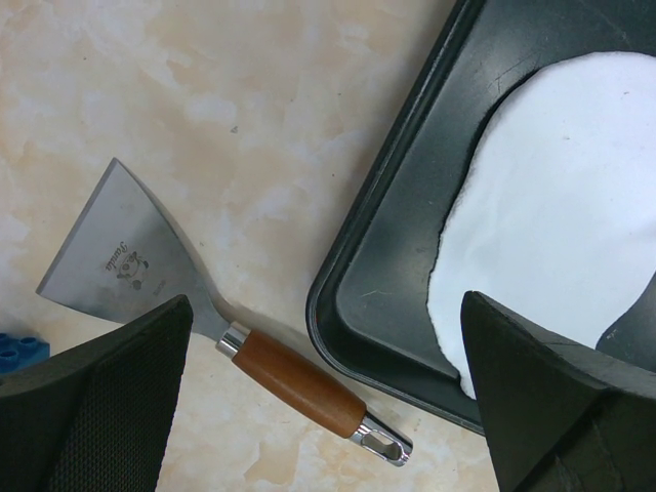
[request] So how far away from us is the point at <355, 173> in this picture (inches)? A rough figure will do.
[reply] 9
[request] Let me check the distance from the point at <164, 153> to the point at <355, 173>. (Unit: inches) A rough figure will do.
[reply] 4
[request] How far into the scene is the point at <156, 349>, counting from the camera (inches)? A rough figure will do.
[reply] 4
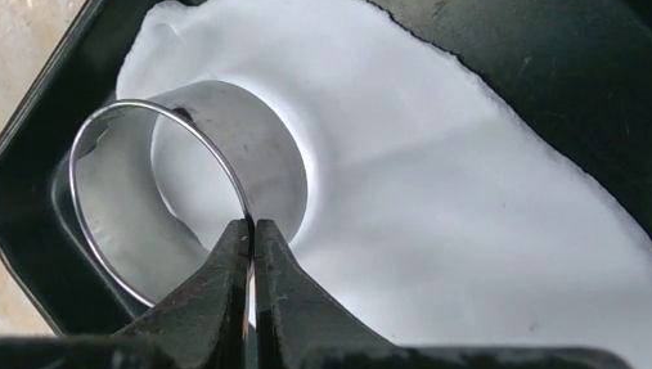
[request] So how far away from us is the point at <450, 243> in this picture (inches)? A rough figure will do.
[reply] 7
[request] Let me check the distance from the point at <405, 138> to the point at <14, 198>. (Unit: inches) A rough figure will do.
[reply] 6
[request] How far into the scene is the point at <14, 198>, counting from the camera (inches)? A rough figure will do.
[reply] 9
